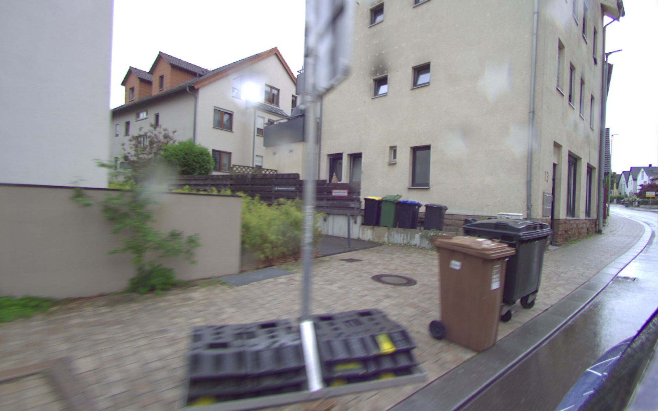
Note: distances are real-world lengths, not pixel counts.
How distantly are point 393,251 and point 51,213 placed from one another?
687 cm

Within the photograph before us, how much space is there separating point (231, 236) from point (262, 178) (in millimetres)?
7673

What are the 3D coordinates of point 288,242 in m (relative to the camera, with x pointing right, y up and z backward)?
(-0.75, -0.83, -7.12)

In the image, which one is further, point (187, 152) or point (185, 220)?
point (187, 152)

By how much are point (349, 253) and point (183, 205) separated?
13.7 feet

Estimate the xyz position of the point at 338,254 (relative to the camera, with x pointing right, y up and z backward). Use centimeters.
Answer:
(33, -121, -798)

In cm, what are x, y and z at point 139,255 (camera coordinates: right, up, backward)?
(-246, -69, -451)

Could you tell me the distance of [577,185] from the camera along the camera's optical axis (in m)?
13.4

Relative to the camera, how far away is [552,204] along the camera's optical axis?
1106cm

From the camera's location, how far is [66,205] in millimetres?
4249

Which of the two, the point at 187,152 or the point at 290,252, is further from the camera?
the point at 187,152

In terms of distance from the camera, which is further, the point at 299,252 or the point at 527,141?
the point at 527,141

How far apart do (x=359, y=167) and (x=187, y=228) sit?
1020cm

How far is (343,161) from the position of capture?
48.2ft

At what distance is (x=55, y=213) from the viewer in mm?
4187

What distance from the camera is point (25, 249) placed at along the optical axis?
4.01 m

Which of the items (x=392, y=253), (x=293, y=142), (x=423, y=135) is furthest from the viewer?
(x=293, y=142)

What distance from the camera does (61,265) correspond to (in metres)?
4.24

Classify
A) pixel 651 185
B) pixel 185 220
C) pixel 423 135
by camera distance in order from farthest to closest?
1. pixel 651 185
2. pixel 423 135
3. pixel 185 220

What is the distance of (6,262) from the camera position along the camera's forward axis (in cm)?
388

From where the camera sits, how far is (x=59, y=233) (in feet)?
13.8

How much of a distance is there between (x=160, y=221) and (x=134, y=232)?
41cm

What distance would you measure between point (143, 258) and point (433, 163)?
9.51m
